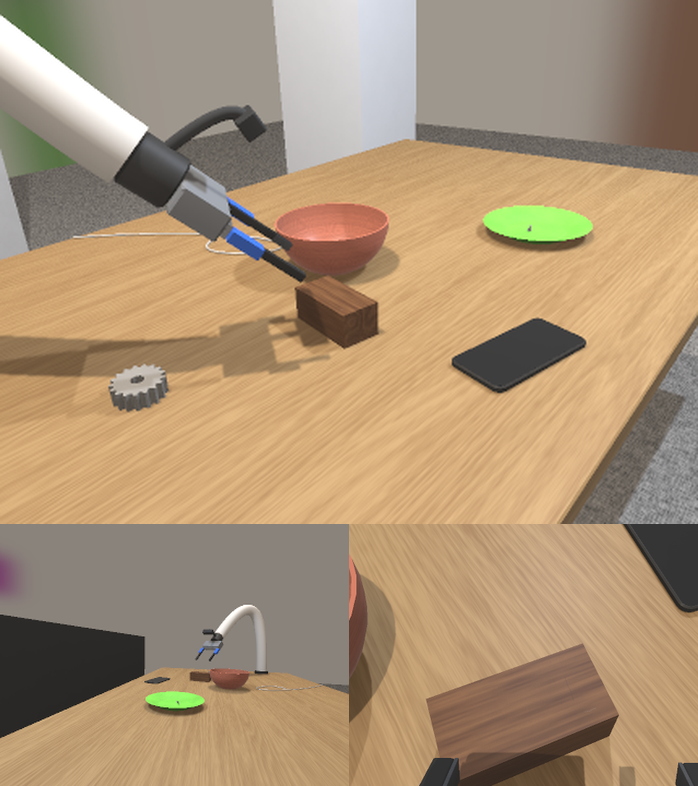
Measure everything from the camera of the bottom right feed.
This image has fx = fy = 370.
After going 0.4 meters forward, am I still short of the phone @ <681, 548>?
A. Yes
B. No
B
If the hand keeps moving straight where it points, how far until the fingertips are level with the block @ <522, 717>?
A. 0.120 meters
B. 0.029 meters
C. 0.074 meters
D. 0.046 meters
C
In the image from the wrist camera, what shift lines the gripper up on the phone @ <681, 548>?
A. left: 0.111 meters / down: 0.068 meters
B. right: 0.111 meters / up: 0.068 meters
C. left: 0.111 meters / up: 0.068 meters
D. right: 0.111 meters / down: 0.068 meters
B
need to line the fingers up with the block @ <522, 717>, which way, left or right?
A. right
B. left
B
